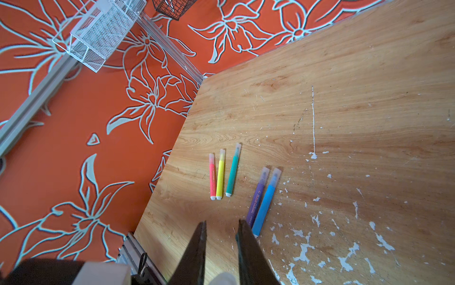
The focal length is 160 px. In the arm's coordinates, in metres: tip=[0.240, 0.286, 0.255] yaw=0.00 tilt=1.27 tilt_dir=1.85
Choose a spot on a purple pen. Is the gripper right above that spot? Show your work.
Purple pen: pixel (259, 188)
Spot straight below the gripper: (327, 258)
Offset right in the image ≈ -0.083 m
Offset up in the image ≈ 0.119 m
Image right, in the arm's axes = (cos(yaw), sin(yaw)) = (cos(0.00), sin(0.00)) = (1.000, 0.000)
Image up, in the arm's axes = (-sin(yaw), cos(yaw)) = (0.000, 1.000)
Move = offset right × image right + offset up × image up = -0.083 × (1.000, 0.000) + 0.119 × (0.000, 1.000) = (-0.083, 0.119) m
Target = tip + move = (0.240, 0.286) + (-0.083, 0.119) = (0.157, 0.405) m
Distance to move = √((-0.083)² + 0.119²) = 0.145 m
Lined up (within 0.02 m)? 0.145 ≥ 0.02, so no
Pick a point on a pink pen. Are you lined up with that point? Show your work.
Pink pen: pixel (211, 155)
Spot straight below the gripper: (327, 258)
Offset right in the image ≈ -0.228 m
Offset up in the image ≈ 0.258 m
Image right, in the arm's axes = (cos(yaw), sin(yaw)) = (cos(0.00), sin(0.00)) = (1.000, 0.000)
Image up, in the arm's axes = (-sin(yaw), cos(yaw)) = (0.000, 1.000)
Move = offset right × image right + offset up × image up = -0.228 × (1.000, 0.000) + 0.258 × (0.000, 1.000) = (-0.228, 0.258) m
Target = tip + move = (0.240, 0.286) + (-0.228, 0.258) = (0.012, 0.544) m
Distance to move = √((-0.228)² + 0.258²) = 0.344 m
Lined up (within 0.02 m)? 0.344 ≥ 0.02, so no
